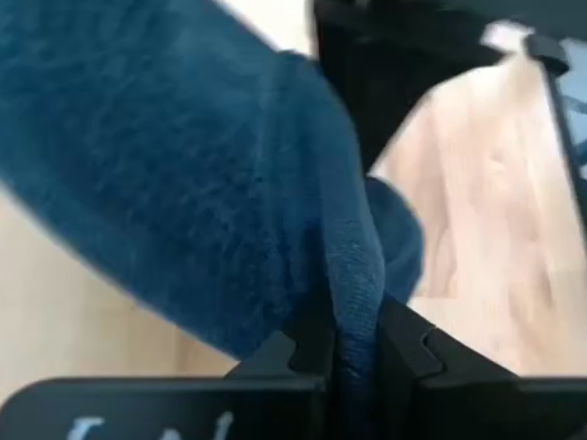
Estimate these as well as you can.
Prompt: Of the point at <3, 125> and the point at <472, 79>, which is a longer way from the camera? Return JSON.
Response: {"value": "point at <472, 79>"}

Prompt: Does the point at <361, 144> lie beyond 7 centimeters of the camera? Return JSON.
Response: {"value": true}

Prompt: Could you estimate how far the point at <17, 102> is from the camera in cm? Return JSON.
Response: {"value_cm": 11.7}

